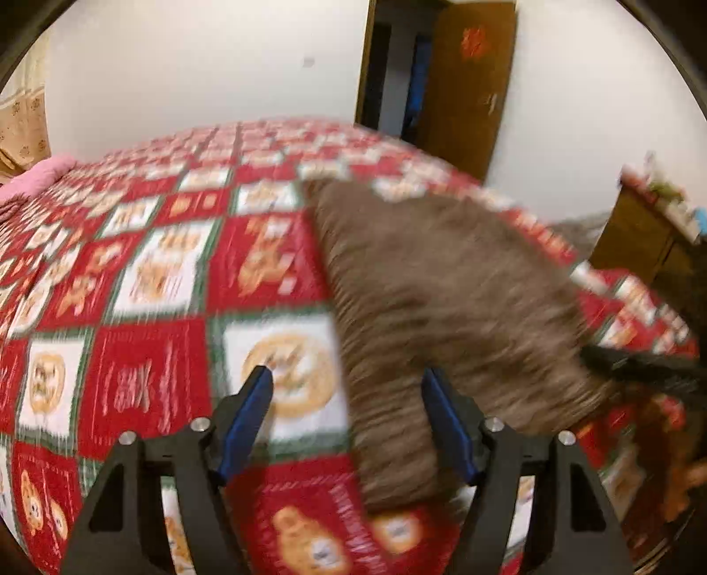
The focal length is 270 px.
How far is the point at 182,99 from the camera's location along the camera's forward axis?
3.811 ft

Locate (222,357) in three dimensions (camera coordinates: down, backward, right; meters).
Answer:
(0.027, -0.129, -0.063)

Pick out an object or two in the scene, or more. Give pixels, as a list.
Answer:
- garment (442, 301)
- wooden door (469, 80)

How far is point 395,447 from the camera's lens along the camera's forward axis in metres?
0.094

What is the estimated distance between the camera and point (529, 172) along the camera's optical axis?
148.0 cm

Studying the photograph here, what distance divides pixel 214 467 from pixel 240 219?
0.732 feet

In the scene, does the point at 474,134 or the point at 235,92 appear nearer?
the point at 235,92

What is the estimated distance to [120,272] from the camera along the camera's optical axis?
6.59 inches

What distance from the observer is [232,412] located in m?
0.078

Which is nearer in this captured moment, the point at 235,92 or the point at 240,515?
the point at 240,515

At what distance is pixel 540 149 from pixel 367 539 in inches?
86.34

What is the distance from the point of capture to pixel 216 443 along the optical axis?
65 millimetres

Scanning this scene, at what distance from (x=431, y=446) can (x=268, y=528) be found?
71 millimetres

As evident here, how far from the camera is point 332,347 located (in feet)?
0.470

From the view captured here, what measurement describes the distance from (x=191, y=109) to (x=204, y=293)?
6.273 ft

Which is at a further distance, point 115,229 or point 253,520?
point 115,229

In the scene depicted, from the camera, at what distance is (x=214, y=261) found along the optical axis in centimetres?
18.5

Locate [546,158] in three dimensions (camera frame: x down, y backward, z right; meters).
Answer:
(-1.013, -1.308, 1.393)
